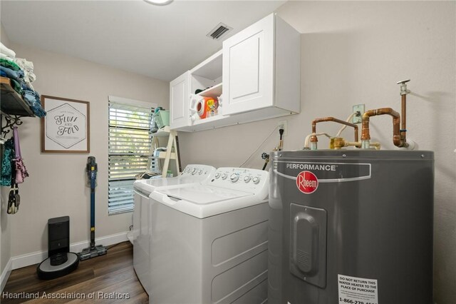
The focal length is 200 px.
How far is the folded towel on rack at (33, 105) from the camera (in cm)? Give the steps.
Edge pixels: (26, 89), (44, 116)
True span ≈ 28.2 cm
Apparent span = √((44 − 26)² + (116 − 89)²) = 32 px
Distance from the camera = focal length × true span / apparent span = 200 × 28.2 / 32 = 176.2 cm
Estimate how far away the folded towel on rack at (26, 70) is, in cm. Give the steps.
Edge pixels: (16, 57), (31, 86)
True span ≈ 26.8 cm
Apparent span = √((31 − 16)² + (86 − 57)²) = 33 px
Distance from the camera = focal length × true span / apparent span = 200 × 26.8 / 33 = 162.4 cm
